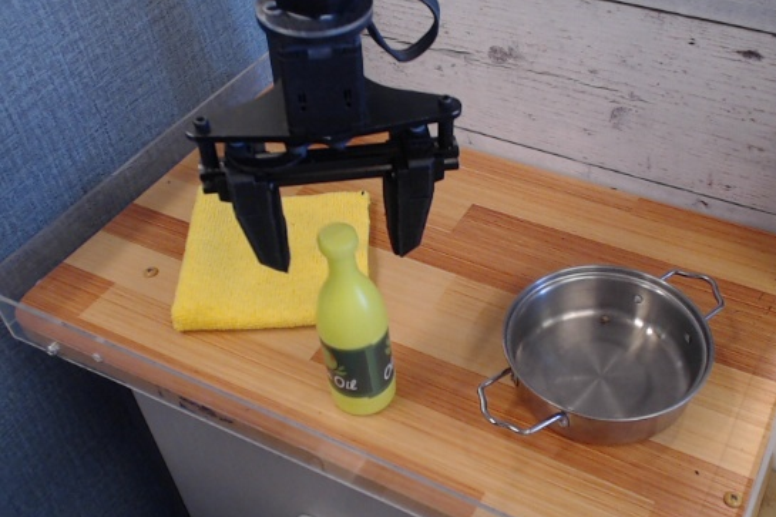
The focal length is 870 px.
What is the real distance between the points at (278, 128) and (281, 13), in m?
0.046
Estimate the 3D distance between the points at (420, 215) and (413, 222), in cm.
0.5
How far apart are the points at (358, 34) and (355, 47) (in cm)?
0.4
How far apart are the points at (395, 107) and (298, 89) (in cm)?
4.2
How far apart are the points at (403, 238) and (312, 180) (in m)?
0.045
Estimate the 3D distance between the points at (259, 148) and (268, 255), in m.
0.043
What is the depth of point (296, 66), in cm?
29.6
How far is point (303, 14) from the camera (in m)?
0.284
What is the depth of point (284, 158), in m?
0.335
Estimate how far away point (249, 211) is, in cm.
33.1
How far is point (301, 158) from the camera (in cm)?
33.5
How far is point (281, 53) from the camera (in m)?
0.292
